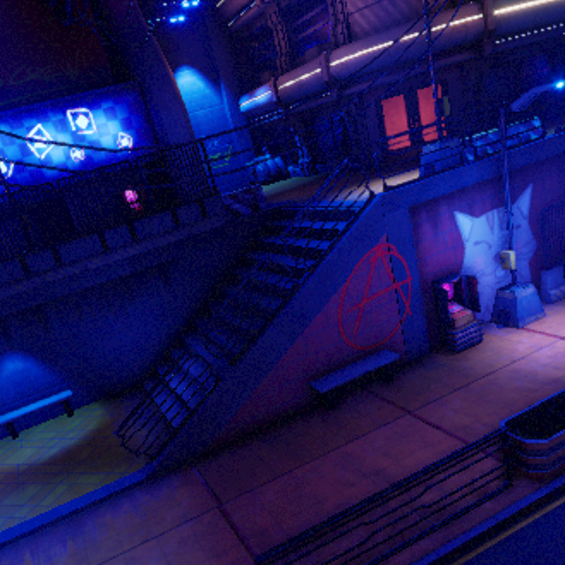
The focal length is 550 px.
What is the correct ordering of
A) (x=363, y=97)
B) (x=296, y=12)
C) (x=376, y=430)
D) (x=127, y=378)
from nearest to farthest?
1. (x=376, y=430)
2. (x=127, y=378)
3. (x=363, y=97)
4. (x=296, y=12)

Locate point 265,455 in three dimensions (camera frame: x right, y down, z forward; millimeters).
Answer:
(-414, 4145, 12453)

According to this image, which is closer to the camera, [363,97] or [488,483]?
[488,483]

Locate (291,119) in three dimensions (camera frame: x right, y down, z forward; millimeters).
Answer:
(350, -7768, 29291)

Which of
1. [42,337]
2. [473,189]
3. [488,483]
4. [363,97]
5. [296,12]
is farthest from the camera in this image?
[296,12]

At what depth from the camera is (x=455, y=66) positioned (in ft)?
74.5

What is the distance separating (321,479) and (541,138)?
11794mm

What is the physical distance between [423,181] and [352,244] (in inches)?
100

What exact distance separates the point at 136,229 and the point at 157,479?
877cm

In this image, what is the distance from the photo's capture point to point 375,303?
1482 cm

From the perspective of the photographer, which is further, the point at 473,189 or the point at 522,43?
the point at 522,43

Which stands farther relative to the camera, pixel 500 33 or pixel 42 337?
pixel 500 33

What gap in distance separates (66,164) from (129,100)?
3.71m

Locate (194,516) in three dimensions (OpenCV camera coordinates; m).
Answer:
(-1.84, 4.92, 10.78)

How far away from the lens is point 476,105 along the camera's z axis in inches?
912

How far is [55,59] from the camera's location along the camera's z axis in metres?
23.3

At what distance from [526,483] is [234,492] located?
228 inches

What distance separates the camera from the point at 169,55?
102 feet

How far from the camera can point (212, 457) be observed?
1294cm

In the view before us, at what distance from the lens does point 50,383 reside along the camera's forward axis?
1746 centimetres

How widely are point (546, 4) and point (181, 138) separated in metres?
14.6

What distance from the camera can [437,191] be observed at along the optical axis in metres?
15.2

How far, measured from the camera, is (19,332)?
1694cm
